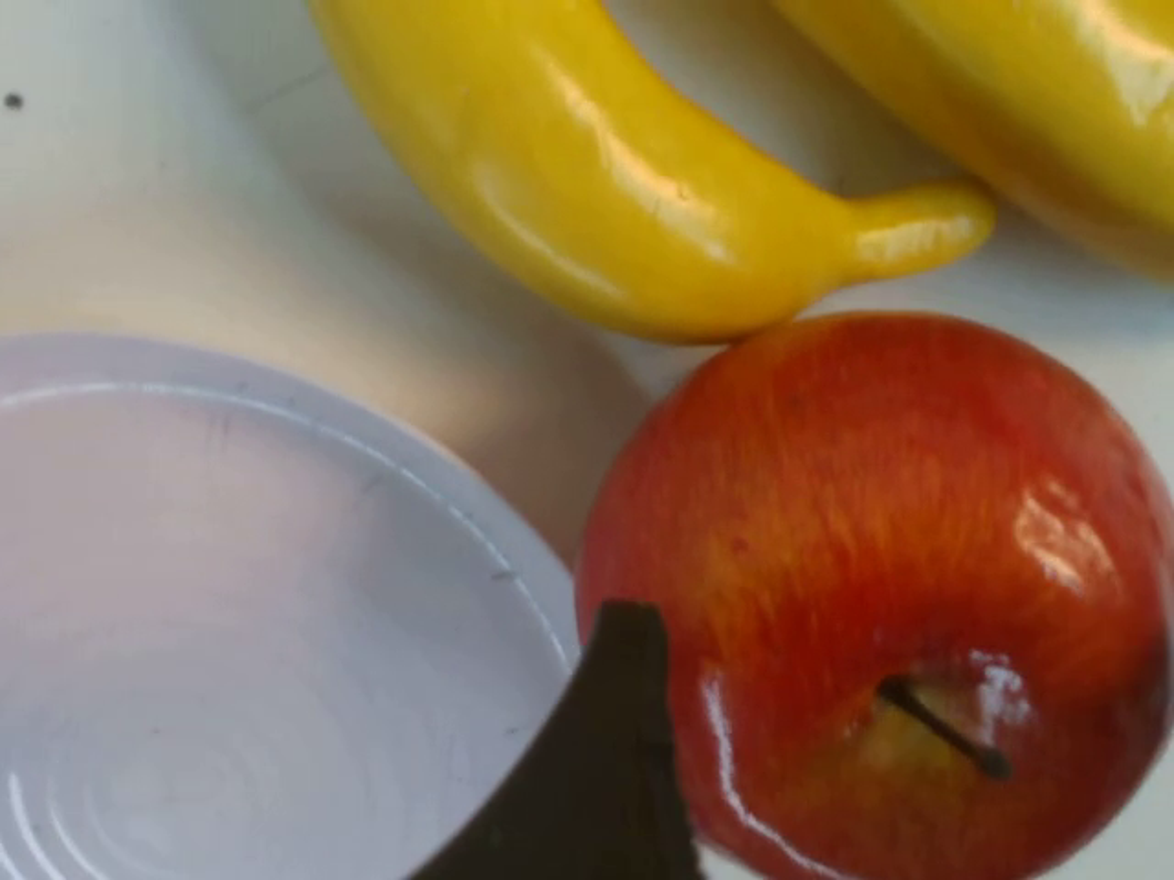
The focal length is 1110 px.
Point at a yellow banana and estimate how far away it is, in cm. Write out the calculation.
Position in the image: (593, 182)
Opposite edges: (560, 301), (667, 84)
Size in pixels = sqrt((667 - 560)^2 + (301 - 84)^2) = 242 px
Physical size: about 3.3 cm
Distance from the camera = focal length * physical size / size in pixels = 1110 * 3.3 / 242 = 15.1 cm
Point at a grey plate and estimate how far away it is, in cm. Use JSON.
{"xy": [287, 640], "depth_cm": 20.3}
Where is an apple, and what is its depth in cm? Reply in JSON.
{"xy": [894, 530], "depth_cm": 12.2}
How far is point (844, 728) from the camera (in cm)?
12.7
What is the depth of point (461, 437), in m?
0.195
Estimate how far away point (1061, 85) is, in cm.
14.2
